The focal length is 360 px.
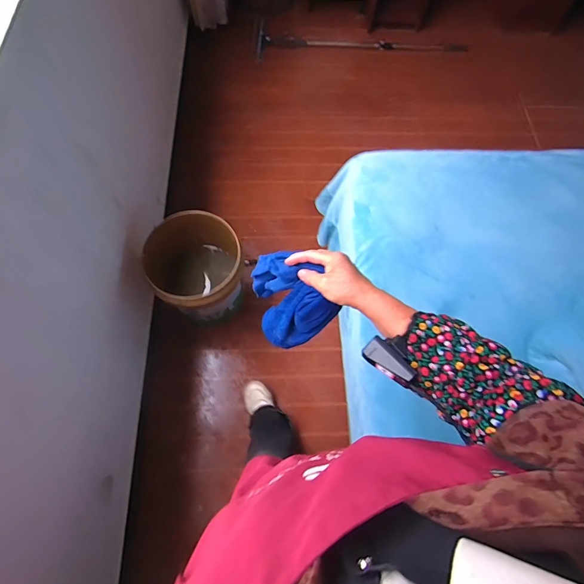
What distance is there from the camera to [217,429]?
1.296 m

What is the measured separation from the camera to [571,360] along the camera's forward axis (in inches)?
29.04

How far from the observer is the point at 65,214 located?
0.820 m

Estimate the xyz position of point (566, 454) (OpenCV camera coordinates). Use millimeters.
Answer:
(183, 108, 239)

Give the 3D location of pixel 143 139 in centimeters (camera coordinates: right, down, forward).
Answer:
(-59.3, -60.7, 142.6)

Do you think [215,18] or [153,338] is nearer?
[153,338]

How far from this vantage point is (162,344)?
53.74 inches

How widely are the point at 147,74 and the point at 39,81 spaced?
94.5cm

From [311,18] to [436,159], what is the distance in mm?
1664

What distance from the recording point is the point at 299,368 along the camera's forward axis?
134.5cm

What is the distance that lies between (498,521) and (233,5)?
2.542 m

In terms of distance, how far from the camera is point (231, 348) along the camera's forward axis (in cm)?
139.4

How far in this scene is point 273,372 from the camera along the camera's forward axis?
1.355 metres

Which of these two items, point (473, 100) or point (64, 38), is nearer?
point (64, 38)

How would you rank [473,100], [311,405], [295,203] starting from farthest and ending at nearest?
[473,100]
[295,203]
[311,405]

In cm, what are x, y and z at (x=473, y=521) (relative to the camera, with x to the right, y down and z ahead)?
(10.2, 12.9, 20.2)

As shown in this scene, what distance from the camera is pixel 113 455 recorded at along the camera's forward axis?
39.98 inches

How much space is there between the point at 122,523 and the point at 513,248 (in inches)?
54.53

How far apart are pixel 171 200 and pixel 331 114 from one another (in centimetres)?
93.6

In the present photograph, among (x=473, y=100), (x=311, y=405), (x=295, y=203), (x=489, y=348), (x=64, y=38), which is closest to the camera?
(x=489, y=348)

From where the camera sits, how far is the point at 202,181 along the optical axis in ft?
5.392

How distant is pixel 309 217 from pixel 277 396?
0.759 metres

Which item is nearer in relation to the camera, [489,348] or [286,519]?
[286,519]
